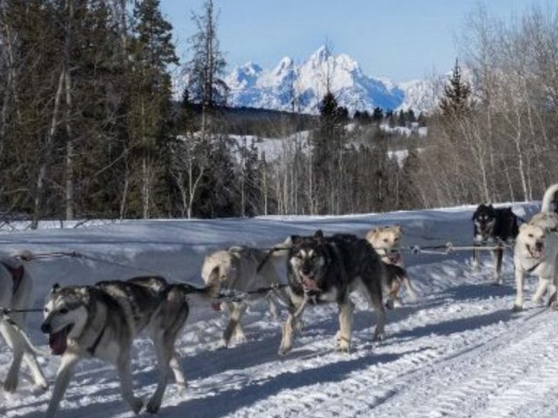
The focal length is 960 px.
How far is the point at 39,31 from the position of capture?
1353cm

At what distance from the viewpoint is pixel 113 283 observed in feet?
19.0

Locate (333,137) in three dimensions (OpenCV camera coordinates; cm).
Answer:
(309, -402, 5409)

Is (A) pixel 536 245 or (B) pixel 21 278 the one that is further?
(A) pixel 536 245

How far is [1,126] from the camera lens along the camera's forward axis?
1198 cm

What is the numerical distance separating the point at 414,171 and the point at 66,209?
36795 mm

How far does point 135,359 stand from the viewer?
7.09 m

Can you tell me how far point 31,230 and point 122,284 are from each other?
4.83 m

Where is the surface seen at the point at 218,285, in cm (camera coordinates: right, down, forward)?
(-46, 59, 738)

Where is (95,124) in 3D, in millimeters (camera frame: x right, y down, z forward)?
(-2742, -1272, 14622)

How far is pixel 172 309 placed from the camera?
6086mm

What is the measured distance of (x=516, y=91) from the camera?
39.1m

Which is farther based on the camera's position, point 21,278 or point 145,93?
point 145,93

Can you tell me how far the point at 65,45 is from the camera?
14.8m

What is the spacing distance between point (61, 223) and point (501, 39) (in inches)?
1101

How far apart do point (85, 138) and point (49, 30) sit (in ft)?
5.61

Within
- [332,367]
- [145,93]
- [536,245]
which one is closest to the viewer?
[332,367]

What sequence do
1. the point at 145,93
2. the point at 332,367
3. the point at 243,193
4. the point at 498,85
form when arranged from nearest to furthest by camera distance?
the point at 332,367, the point at 145,93, the point at 498,85, the point at 243,193

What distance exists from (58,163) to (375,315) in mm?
7920

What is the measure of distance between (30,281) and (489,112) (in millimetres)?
34945

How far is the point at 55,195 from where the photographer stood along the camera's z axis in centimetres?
1482

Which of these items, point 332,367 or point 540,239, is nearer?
point 332,367

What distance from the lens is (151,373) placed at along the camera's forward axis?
6.65 metres
